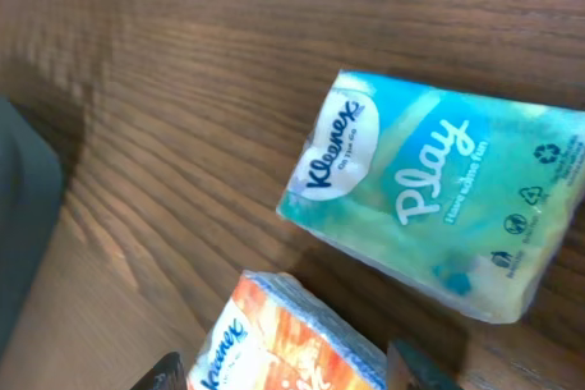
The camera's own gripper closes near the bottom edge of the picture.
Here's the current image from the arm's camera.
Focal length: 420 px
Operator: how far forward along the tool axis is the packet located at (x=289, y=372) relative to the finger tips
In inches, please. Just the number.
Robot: 1.0
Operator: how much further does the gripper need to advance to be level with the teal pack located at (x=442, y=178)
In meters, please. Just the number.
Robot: 0.028
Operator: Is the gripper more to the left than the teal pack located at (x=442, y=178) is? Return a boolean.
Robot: true
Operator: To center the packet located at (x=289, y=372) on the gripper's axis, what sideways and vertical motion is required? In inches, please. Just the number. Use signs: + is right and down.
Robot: [0.2, 0.8]
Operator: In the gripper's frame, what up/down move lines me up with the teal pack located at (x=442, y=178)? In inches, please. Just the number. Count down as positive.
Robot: -1.5
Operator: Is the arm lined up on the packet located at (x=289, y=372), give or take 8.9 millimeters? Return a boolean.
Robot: false
